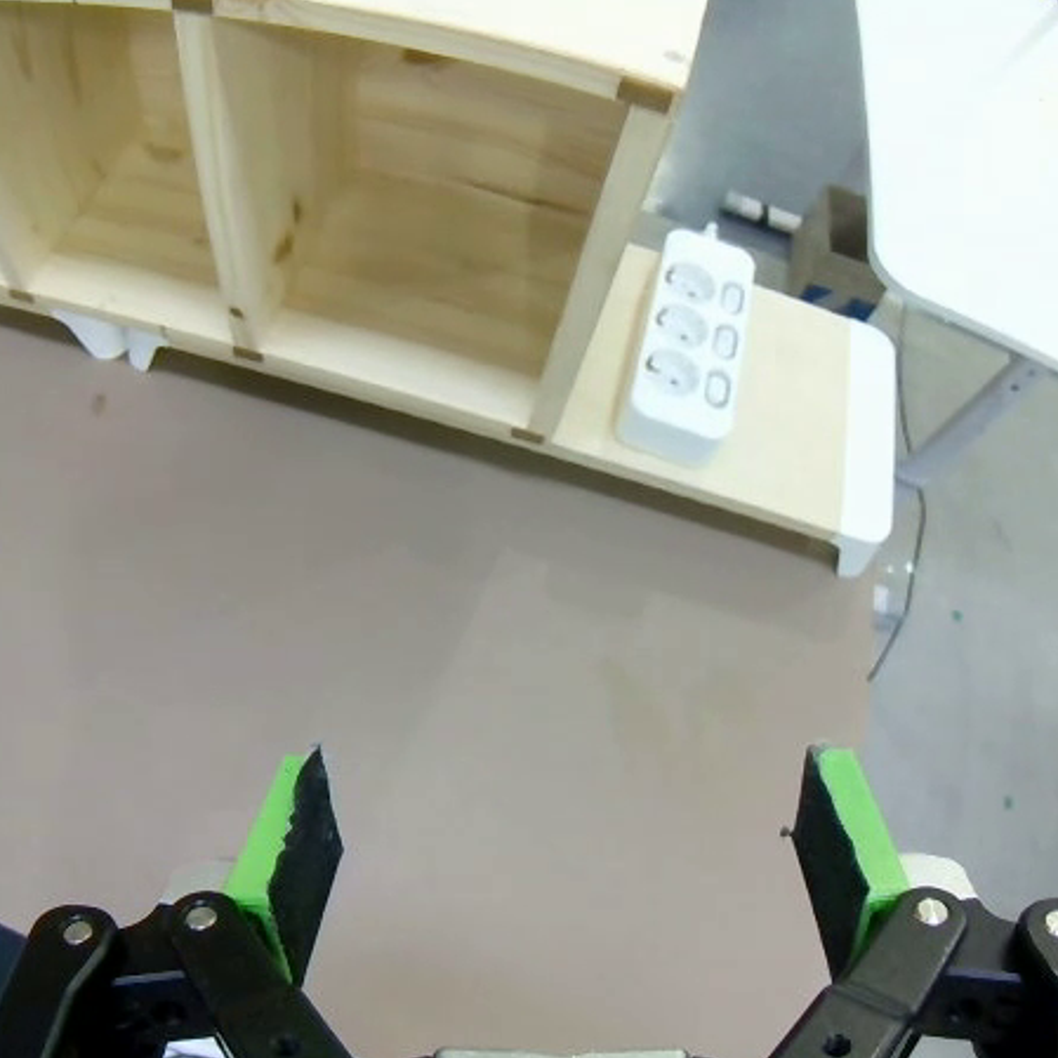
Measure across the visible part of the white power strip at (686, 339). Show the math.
True size ≈ 7.0 cm
Edges: (645, 329), (743, 355)
Size in the image = √((743 − 645)² + (355 − 329)²) = 101 px
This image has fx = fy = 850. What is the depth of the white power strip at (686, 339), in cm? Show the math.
Distance from the camera = focal length × true size / size in the image = 850 × 7.0 / 101 = 58.9 cm
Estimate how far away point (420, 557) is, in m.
0.557
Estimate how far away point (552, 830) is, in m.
0.504
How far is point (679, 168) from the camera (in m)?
2.046
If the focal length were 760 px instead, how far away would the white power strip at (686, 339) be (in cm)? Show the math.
Distance from the camera = focal length × true size / size in the image = 760 × 7.0 / 101 = 52.7 cm
